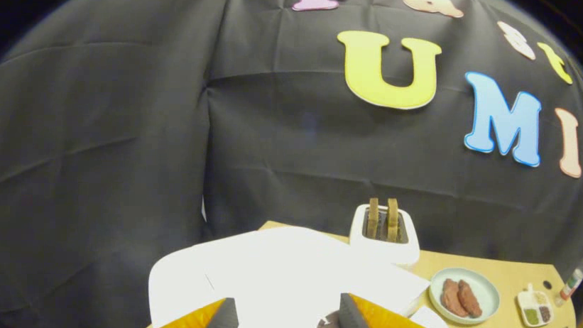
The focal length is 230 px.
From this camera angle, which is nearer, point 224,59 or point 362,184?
point 362,184

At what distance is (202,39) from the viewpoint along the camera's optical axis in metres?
0.853

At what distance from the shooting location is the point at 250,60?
847 millimetres

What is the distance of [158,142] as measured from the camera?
0.732 meters

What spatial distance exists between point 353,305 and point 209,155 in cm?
91.2

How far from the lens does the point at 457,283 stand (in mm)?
379

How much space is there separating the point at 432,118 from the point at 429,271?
524mm

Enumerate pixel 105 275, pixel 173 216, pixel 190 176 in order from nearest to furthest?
pixel 105 275 → pixel 173 216 → pixel 190 176

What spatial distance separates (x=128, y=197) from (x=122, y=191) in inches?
1.38

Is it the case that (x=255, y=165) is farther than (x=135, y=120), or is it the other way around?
(x=255, y=165)

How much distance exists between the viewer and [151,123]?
69.7 cm

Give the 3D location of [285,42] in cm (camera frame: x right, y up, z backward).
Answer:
(-1.7, 56.2, -79.2)

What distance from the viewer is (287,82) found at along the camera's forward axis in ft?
2.585

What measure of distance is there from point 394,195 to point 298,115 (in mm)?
442

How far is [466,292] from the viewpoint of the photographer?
0.325 meters

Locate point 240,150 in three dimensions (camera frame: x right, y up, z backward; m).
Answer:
(-0.197, 0.061, -0.865)

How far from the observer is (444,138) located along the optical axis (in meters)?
0.607

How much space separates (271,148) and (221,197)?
329 mm

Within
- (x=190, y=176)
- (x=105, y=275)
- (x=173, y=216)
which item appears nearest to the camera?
(x=105, y=275)

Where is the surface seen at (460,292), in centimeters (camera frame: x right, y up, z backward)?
(40.6, -31.0, -33.4)

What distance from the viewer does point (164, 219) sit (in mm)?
751

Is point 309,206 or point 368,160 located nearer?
point 368,160

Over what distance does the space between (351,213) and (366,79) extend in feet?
1.693
